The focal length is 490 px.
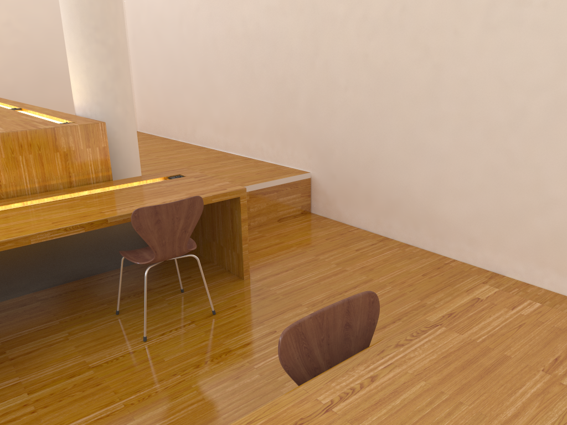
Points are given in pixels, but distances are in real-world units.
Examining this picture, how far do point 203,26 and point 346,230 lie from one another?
281 centimetres

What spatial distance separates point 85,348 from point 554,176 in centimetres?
269

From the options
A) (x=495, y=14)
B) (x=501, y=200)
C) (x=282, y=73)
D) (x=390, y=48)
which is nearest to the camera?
(x=495, y=14)

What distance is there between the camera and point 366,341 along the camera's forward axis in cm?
147

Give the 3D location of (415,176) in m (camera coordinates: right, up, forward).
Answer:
(0.95, 0.26, 3.52)

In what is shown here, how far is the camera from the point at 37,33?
19.7 feet

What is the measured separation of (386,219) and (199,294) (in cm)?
162

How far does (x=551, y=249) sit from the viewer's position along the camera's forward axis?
2.89m

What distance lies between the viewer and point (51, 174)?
9.83 ft

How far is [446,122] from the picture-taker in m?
3.25

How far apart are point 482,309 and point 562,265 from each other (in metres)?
1.67

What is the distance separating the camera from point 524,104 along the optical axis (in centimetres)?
284

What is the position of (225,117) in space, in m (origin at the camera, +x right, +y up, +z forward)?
(-0.63, 1.02, 5.27)

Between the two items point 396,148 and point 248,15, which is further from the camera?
point 248,15

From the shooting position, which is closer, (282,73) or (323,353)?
(323,353)

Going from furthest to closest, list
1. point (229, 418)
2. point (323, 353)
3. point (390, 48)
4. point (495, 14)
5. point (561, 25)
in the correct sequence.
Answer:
point (390, 48), point (495, 14), point (561, 25), point (229, 418), point (323, 353)

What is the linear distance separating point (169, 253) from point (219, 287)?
0.64m

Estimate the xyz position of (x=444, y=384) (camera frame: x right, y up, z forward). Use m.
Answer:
(0.39, -0.41, 1.18)

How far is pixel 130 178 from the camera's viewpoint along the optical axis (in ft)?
10.8

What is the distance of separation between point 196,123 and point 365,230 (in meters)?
2.72

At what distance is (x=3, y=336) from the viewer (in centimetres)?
255

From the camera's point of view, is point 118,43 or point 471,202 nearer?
point 471,202

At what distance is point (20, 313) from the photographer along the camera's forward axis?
9.14 ft
